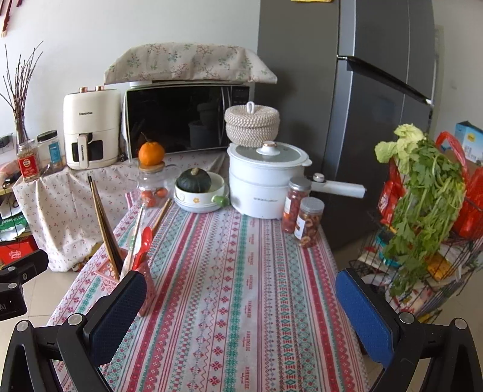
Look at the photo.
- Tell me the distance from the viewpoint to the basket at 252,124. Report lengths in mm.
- Approx. 601 millimeters
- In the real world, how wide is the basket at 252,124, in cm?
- Approx. 15.6 centimeters
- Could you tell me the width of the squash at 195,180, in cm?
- Approx. 10.4 centimeters
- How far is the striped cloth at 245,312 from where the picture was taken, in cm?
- Approx. 38.5 centimeters
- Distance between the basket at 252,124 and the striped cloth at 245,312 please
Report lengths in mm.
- Approx. 476 millimeters
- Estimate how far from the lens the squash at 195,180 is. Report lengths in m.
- Approx. 0.639 meters
